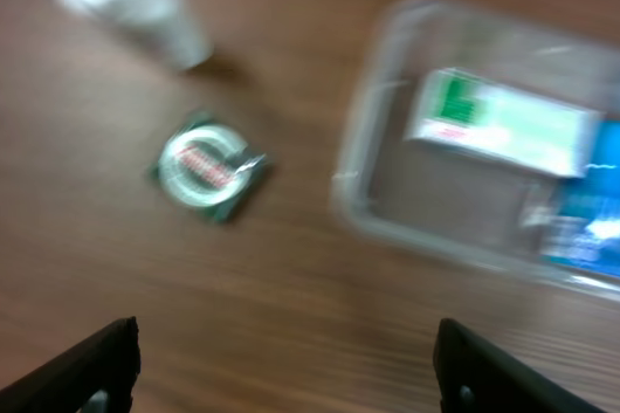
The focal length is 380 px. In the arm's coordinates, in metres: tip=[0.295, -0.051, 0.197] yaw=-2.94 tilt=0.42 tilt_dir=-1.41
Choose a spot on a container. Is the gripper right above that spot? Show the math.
Container: at (448, 201)
Going straight down, the gripper lands at: (284, 236)
Offset right in the image ≈ 0.133 m
Offset up in the image ≈ 0.028 m
Image right, in the arm's axes = (cos(yaw), sin(yaw)) = (cos(-2.94), sin(-2.94)) = (-0.980, -0.200)
Image up, in the arm's axes = (-sin(yaw), cos(yaw)) = (0.200, -0.980)
Move = offset right × image right + offset up × image up = 0.133 × (-0.980, -0.200) + 0.028 × (0.200, -0.980) = (-0.125, -0.054) m
Target = tip + move = (0.295, -0.051) + (-0.125, -0.054) = (0.170, -0.105) m
Length of the move = √((-0.125)² + (-0.054)²) = 0.136 m
Lined up (within 0.02 m)? 0.136 ≥ 0.02, so no
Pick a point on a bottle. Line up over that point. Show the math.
Bottle: at (150, 15)
Going straight down, the gripper lands at: (284, 236)
Offset right in the image ≈ -0.074 m
Offset up in the image ≈ 0.132 m
Image right, in the arm's axes = (cos(yaw), sin(yaw)) = (cos(-2.94), sin(-2.94)) = (-0.980, -0.200)
Image up, in the arm's axes = (-sin(yaw), cos(yaw)) = (0.200, -0.980)
Move = offset right × image right + offset up × image up = -0.074 × (-0.980, -0.200) + 0.132 × (0.200, -0.980) = (0.099, -0.115) m
Target = tip + move = (0.295, -0.051) + (0.099, -0.115) = (0.394, -0.166) m
Length of the move = √(0.099² + (-0.115)²) = 0.152 m
Already lined up (within 0.02 m)? 0.152 ≥ 0.02, so no
